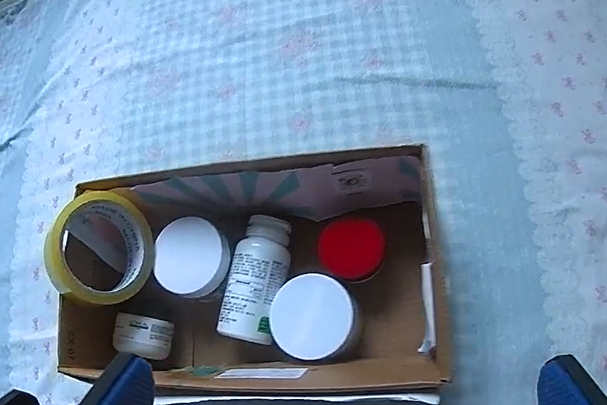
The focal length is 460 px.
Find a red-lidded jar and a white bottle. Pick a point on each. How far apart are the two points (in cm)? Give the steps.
Red-lidded jar: pixel (351, 246), depth: about 35.6 cm
White bottle: pixel (257, 276), depth: about 36.1 cm
Gap across the image: about 7.9 cm
Depth gap = 36.1 - 35.6 = 0.5 cm
Straight-line distance = sqrt(gap across the image^2 + depth gap^2) = sqrt(7.9^2 + 0.5^2) = 7.9 cm
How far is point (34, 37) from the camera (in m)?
0.598
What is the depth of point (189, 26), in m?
0.516
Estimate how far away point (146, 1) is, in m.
0.551
